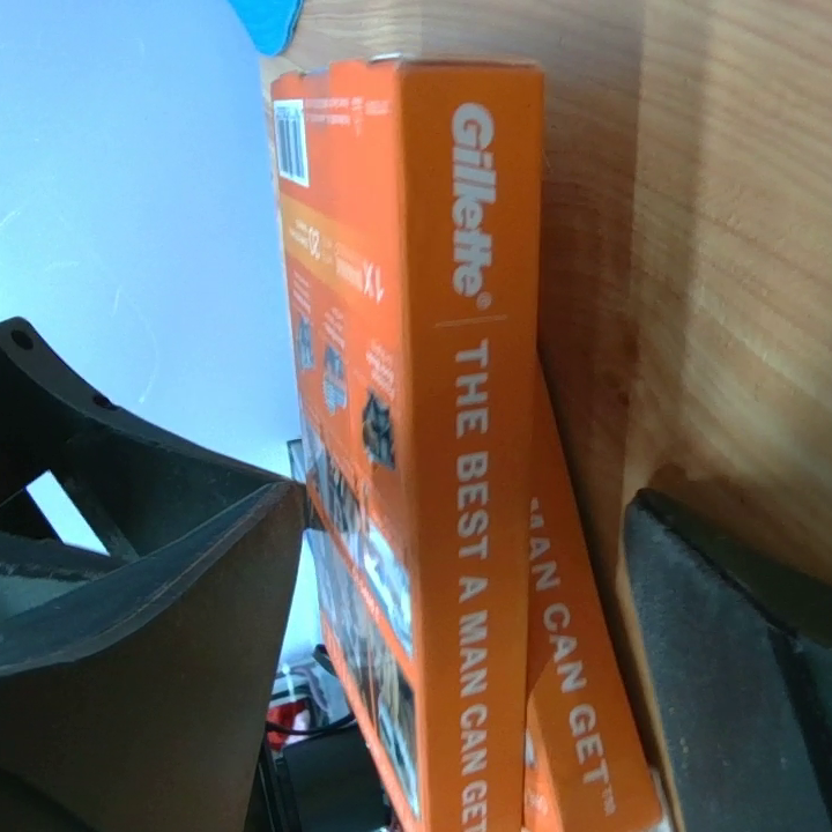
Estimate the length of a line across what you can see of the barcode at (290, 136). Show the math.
Physical size ~ 1.7 cm
Endpoints: (288, 101), (293, 181)
Size in pixels = sqrt((293 - 288)**2 + (181 - 101)**2) = 80 px
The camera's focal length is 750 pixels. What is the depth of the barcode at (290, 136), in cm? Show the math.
Distance = focal length * physical size / size in pixels = 750 * 1.7 / 80 = 15.9 cm
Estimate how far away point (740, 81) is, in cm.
10.7
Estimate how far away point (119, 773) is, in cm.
7.1
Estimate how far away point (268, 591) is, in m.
0.121
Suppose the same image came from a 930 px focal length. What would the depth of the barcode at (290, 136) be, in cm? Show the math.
Distance = focal length * physical size / size in pixels = 930 * 1.7 / 80 = 19.8 cm
